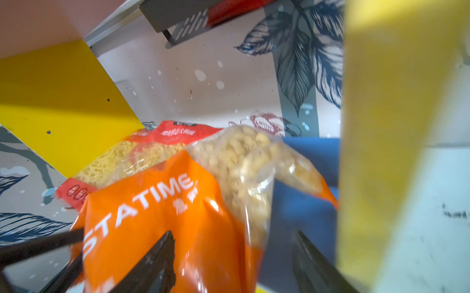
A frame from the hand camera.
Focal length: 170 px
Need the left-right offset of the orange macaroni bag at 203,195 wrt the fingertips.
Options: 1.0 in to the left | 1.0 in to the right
1.0 in to the left

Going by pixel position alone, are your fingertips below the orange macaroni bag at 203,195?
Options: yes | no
yes

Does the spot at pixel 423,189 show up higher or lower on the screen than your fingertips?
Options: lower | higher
higher

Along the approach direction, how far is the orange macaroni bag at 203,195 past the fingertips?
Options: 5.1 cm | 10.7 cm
5.1 cm

